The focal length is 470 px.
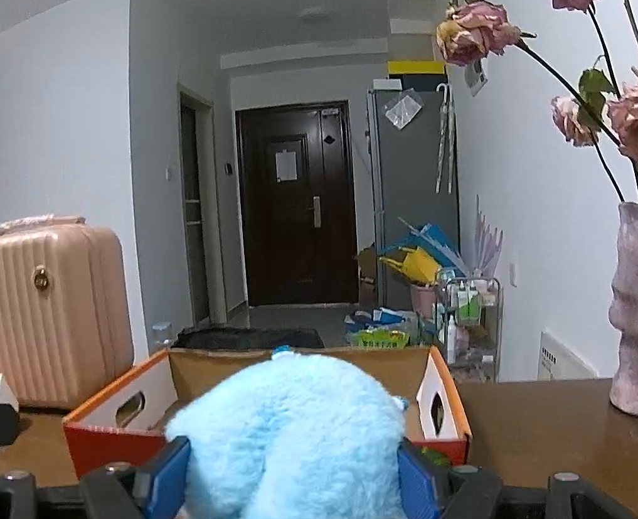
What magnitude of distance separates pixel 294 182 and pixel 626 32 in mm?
4201

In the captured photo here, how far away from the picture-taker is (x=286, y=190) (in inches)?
190.76

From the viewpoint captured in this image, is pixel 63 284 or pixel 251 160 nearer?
pixel 63 284

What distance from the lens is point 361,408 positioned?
13.3 cm

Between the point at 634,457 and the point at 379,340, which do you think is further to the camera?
the point at 379,340

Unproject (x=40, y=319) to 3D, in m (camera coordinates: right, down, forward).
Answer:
(-0.340, 0.062, 0.497)

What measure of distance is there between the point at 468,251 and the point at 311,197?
241.2 cm

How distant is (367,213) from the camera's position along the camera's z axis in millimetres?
4794

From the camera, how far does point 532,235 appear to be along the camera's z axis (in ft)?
5.026

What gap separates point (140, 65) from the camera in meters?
2.776

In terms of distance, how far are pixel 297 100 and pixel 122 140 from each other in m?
2.435

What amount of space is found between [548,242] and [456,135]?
1.665 metres

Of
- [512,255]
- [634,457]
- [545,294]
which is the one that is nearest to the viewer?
[634,457]

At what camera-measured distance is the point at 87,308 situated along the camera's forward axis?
0.522 meters

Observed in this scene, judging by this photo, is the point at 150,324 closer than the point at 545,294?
No

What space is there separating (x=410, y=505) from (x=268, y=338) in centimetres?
124.5

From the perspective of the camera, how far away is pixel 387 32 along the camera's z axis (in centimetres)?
410.4

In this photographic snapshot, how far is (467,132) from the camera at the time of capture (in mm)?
2530

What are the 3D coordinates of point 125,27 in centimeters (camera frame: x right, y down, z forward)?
(-121.1, -156.8, 259.7)

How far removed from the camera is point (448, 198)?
9.746 ft

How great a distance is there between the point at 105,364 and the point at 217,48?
446.6 cm

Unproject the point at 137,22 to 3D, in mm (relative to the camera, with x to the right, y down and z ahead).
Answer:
(-1169, -1652, 2700)

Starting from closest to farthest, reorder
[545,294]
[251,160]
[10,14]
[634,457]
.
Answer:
[634,457]
[545,294]
[10,14]
[251,160]
